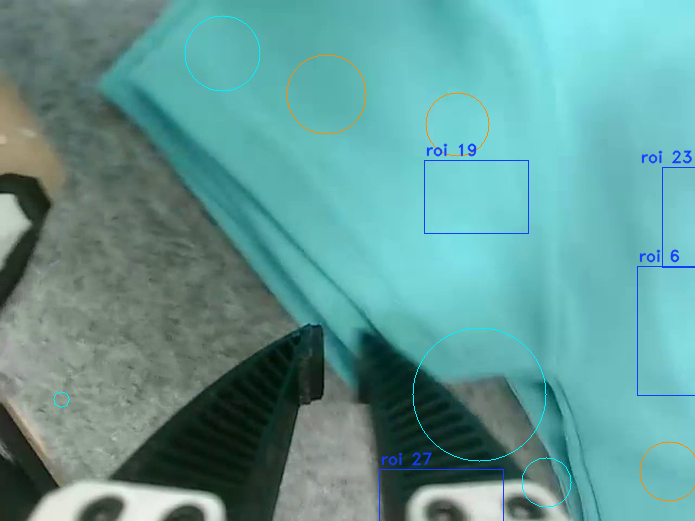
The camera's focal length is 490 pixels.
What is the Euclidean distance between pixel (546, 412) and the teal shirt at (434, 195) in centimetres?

Approx. 8.1 cm.

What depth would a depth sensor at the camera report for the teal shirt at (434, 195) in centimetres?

Approx. 13.2 cm.

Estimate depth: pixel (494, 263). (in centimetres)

Approx. 13.7 cm.

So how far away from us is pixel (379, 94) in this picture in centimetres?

Approx. 12.6 cm.

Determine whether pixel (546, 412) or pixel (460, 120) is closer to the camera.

Pixel (460, 120).

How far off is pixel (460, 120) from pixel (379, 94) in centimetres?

Approx. 2.2 cm.

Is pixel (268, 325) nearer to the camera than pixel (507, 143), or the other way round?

Pixel (507, 143).

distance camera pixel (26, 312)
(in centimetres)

Approx. 15.0 cm.

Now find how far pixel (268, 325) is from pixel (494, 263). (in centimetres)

Approx. 7.1 cm.

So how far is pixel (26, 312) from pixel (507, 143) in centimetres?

Approx. 14.9 cm.

